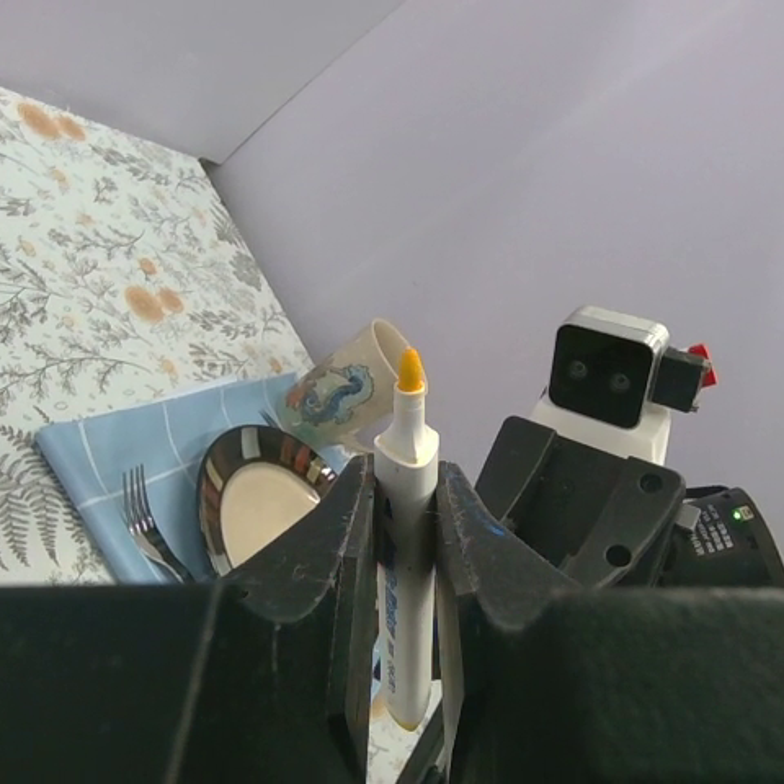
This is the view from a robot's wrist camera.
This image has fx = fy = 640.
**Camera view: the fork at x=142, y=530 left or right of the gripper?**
My answer: left.

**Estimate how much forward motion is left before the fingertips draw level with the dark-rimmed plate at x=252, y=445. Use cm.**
It's 24.7 cm.

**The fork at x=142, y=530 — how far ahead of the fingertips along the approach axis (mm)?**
Estimated 128 mm.

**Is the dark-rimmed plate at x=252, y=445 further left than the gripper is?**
Yep.

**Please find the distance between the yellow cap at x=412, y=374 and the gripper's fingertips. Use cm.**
Something like 4.5 cm.

